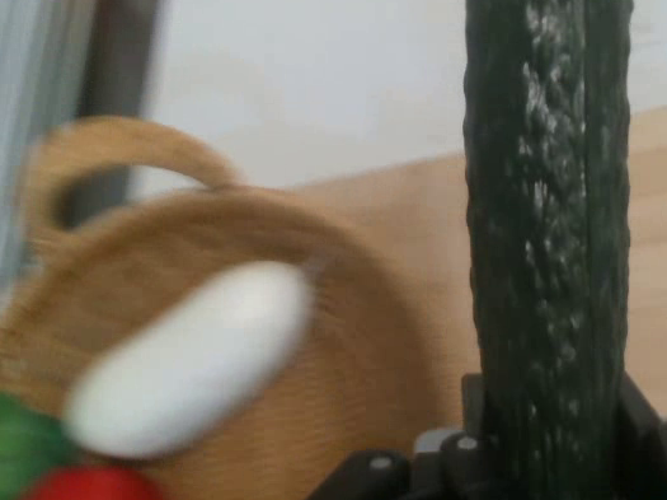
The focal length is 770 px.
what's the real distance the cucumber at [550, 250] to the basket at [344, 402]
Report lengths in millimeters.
It's about 267 mm.
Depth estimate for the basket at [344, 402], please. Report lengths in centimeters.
Roughly 39.5 cm.
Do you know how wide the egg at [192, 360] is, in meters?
Somewhere near 0.059 m.
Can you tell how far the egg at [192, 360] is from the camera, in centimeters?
The egg at [192, 360] sits about 36.7 cm away.
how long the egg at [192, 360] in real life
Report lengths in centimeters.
It's about 13.3 cm long.
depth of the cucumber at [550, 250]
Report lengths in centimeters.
14.2 cm or so.
